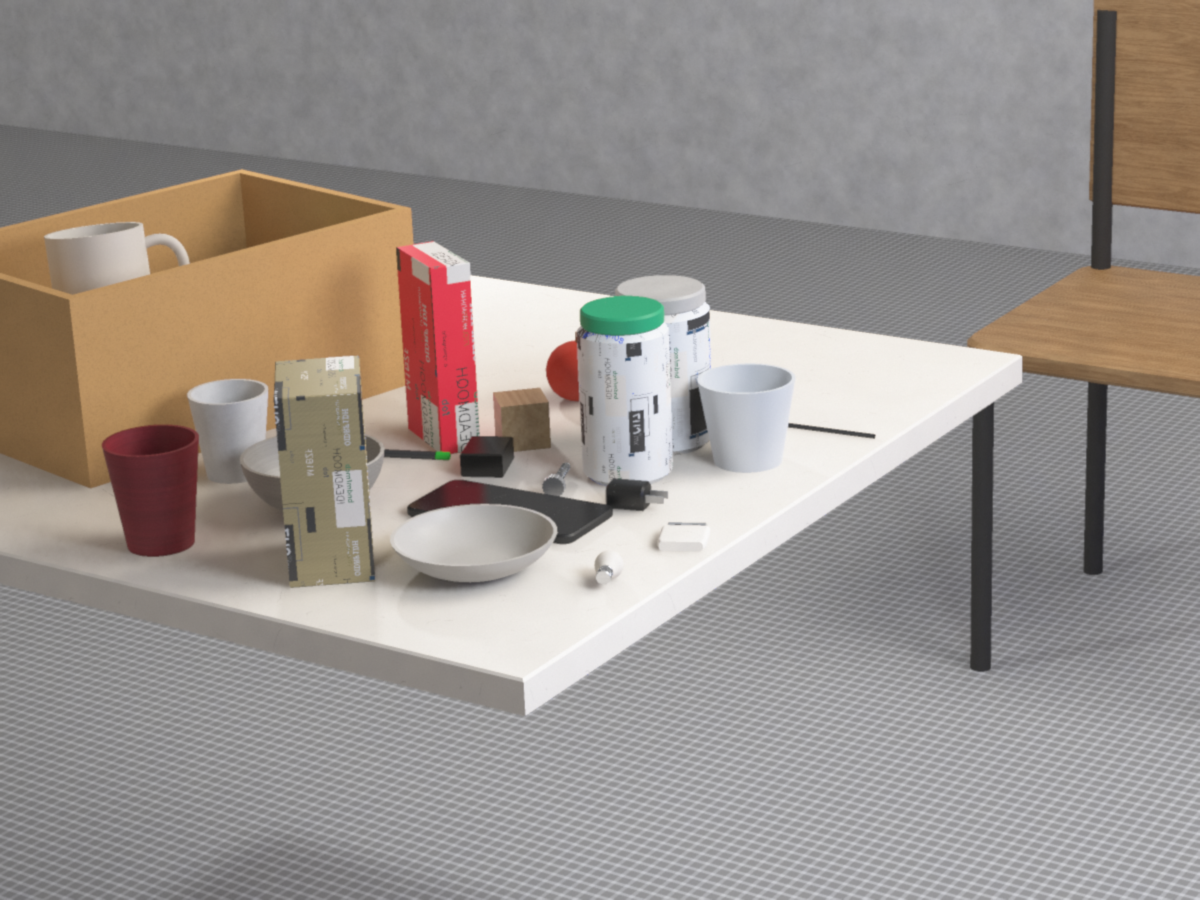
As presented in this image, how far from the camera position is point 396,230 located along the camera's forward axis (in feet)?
7.933

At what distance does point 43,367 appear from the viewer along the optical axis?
88.03 inches

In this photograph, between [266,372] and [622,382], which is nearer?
[622,382]

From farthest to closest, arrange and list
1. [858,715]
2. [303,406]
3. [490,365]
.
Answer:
[858,715] > [490,365] > [303,406]

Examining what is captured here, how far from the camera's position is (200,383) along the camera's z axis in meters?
2.293

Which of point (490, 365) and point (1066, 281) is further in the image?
point (1066, 281)

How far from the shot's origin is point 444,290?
222.9cm

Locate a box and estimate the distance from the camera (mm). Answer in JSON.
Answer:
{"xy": [323, 471], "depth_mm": 1974}

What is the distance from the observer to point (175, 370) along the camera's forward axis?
2.271m

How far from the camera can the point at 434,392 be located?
226.5cm

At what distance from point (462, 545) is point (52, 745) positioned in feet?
4.811

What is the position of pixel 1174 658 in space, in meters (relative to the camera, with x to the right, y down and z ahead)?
(0.772, 0.280, 3.475)

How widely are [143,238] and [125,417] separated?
0.193 metres

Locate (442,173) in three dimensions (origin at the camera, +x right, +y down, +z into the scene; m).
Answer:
(-0.379, -0.666, 6.229)

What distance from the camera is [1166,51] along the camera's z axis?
346.5 centimetres

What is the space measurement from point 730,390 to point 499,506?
10.85 inches

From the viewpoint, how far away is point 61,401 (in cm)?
223.0

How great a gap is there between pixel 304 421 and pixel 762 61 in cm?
382.1
